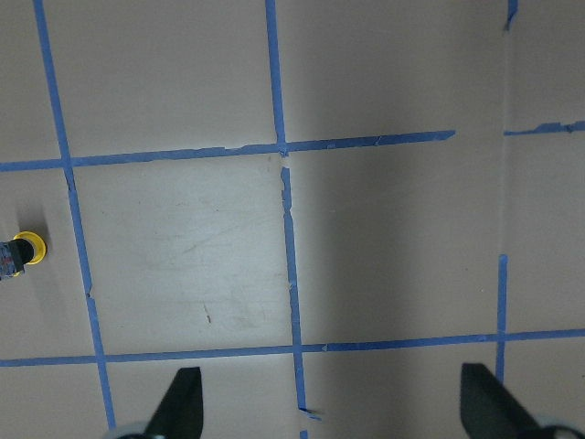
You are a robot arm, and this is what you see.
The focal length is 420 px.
From the point at column 86, row 326, how far is the point at column 66, row 412?
a. 12.4 centimetres
b. 21.1 centimetres
a.
From the point at column 270, row 119, how far is the point at column 564, row 423?
a. 51.3 centimetres
b. 104.4 centimetres
a.
From the point at column 39, row 351, how far is the point at column 179, row 221?
a. 24.5 centimetres
b. 37.7 centimetres
a.
